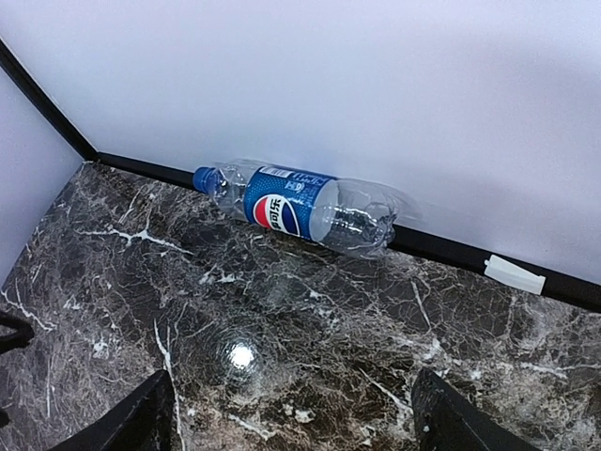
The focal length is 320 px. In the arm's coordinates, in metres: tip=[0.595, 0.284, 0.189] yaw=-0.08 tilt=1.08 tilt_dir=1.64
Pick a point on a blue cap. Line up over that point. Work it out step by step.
Blue cap: at (203, 178)
Spot straight below the gripper: (351, 408)
Error right in the image ≈ -0.141 m
Error up in the image ≈ 0.240 m
Image right, in the arm's axes = (cos(yaw), sin(yaw)) = (cos(-0.08), sin(-0.08)) = (0.997, -0.080)
Image up, in the arm's axes = (-sin(yaw), cos(yaw)) = (0.080, 0.997)
Move = error right * image right + error up * image up = -0.141 * (0.997, -0.080) + 0.240 * (0.080, 0.997) = (-0.121, 0.251) m
New position = tip + move = (0.595, 0.284) + (-0.121, 0.251) = (0.474, 0.535) m
Distance to move = sqrt((-0.121)^2 + 0.251^2) = 0.279 m
Lined up to begin with (within 0.02 m)? 0.279 >= 0.02, so no
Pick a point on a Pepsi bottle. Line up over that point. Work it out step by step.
Pepsi bottle: at (347, 215)
Spot straight below the gripper: (351, 408)
Error right in the image ≈ 0.015 m
Error up in the image ≈ 0.147 m
Image right, in the arm's axes = (cos(yaw), sin(yaw)) = (cos(-0.08), sin(-0.08)) = (0.997, -0.080)
Image up, in the arm's axes = (-sin(yaw), cos(yaw)) = (0.080, 0.997)
Move = error right * image right + error up * image up = 0.015 * (0.997, -0.080) + 0.147 * (0.080, 0.997) = (0.027, 0.145) m
New position = tip + move = (0.595, 0.284) + (0.027, 0.145) = (0.622, 0.429) m
Distance to move = sqrt(0.027^2 + 0.145^2) = 0.147 m
Lined up to begin with (within 0.02 m)? 0.147 >= 0.02, so no
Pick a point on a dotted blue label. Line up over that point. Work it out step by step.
Dotted blue label: at (280, 194)
Spot straight below the gripper: (351, 408)
Error right in the image ≈ -0.043 m
Error up in the image ≈ 0.181 m
Image right, in the arm's axes = (cos(yaw), sin(yaw)) = (cos(-0.08), sin(-0.08)) = (0.997, -0.080)
Image up, in the arm's axes = (-sin(yaw), cos(yaw)) = (0.080, 0.997)
Move = error right * image right + error up * image up = -0.043 * (0.997, -0.080) + 0.181 * (0.080, 0.997) = (-0.028, 0.184) m
New position = tip + move = (0.595, 0.284) + (-0.028, 0.184) = (0.567, 0.468) m
Distance to move = sqrt((-0.028)^2 + 0.184^2) = 0.186 m
Lined up to begin with (within 0.02 m)? 0.186 >= 0.02, so no
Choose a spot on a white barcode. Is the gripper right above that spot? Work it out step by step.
White barcode: at (280, 173)
Spot straight below the gripper: (351, 408)
Error right in the image ≈ -0.044 m
Error up in the image ≈ 0.208 m
Image right, in the arm's axes = (cos(yaw), sin(yaw)) = (cos(-0.08), sin(-0.08)) = (0.997, -0.080)
Image up, in the arm's axes = (-sin(yaw), cos(yaw)) = (0.080, 0.997)
Move = error right * image right + error up * image up = -0.044 * (0.997, -0.080) + 0.208 * (0.080, 0.997) = (-0.027, 0.211) m
New position = tip + move = (0.595, 0.284) + (-0.027, 0.211) = (0.568, 0.495) m
Distance to move = sqrt((-0.027)^2 + 0.211^2) = 0.213 m
Lined up (within 0.02 m)? 0.213 >= 0.02, so no
